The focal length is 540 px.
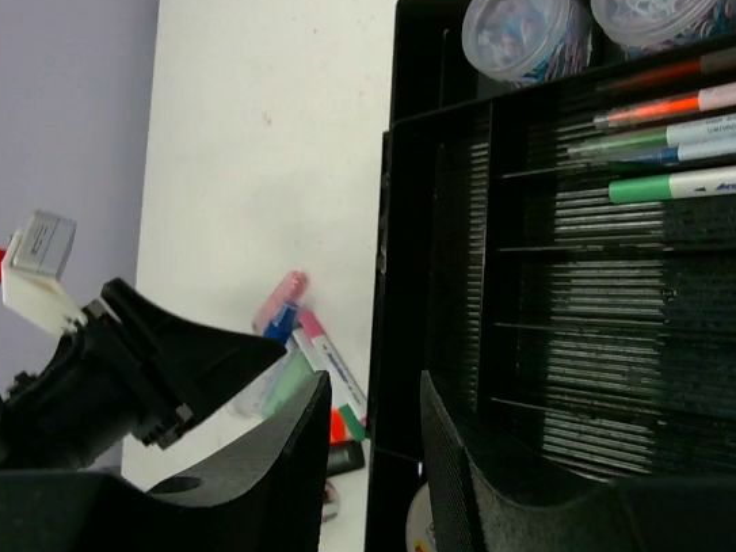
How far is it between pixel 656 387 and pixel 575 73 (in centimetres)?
16.3

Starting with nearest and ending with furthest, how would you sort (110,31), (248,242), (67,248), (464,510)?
(464,510), (67,248), (248,242), (110,31)

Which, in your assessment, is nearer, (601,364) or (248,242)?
(601,364)

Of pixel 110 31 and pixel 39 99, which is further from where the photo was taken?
pixel 110 31

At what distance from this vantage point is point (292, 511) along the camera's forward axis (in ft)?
0.258

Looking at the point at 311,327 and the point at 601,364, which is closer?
the point at 601,364

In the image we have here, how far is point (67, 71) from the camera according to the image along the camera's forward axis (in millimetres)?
739

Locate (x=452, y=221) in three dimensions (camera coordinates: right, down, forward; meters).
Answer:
(0.057, -0.037, 0.365)

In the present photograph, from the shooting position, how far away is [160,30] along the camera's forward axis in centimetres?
76.5

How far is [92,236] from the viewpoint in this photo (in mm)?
765

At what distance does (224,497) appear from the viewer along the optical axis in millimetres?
64

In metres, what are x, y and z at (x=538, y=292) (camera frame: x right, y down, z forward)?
(0.102, 0.010, 0.315)

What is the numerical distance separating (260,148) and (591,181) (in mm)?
357

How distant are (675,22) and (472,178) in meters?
0.146

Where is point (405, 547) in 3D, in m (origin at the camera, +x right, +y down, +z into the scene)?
(0.026, 0.184, 0.351)

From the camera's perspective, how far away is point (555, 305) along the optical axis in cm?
30.7

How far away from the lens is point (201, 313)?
61.6 centimetres

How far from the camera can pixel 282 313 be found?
477 mm

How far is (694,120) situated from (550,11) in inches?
3.57

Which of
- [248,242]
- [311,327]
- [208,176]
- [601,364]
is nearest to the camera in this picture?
[601,364]

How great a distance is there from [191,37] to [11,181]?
0.974ft

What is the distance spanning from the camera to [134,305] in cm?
31.8

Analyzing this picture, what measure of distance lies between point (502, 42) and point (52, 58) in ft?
2.214
